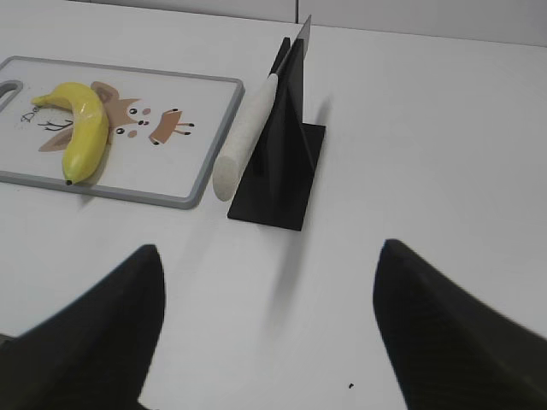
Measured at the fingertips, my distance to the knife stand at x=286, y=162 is 0.32 metres.
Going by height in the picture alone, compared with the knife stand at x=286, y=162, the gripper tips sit lower.
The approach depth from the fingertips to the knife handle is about 0.18 metres.
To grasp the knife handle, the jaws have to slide left.
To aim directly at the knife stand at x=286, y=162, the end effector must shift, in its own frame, down.
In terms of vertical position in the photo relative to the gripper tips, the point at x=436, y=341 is further down.
